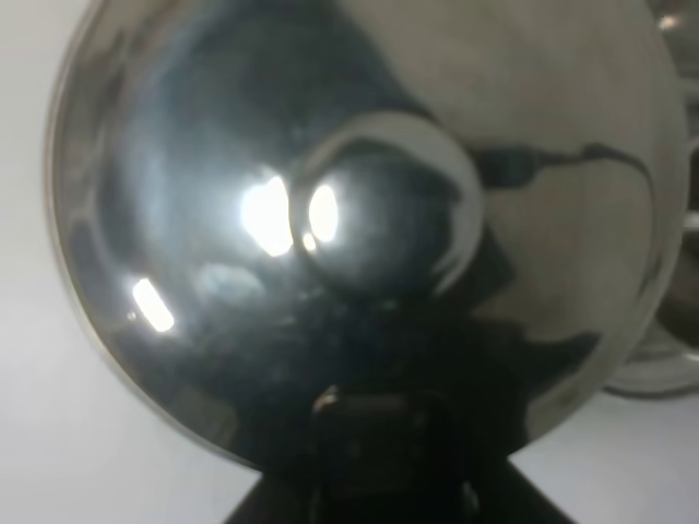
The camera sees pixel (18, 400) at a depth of 19.1 centimeters.
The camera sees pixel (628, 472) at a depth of 21.1 centimeters.
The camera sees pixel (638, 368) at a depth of 20.6 centimeters.
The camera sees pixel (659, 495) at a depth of 21.3 centimeters.
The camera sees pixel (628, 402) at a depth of 20.7 centimeters.
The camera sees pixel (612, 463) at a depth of 21.0 centimeters.
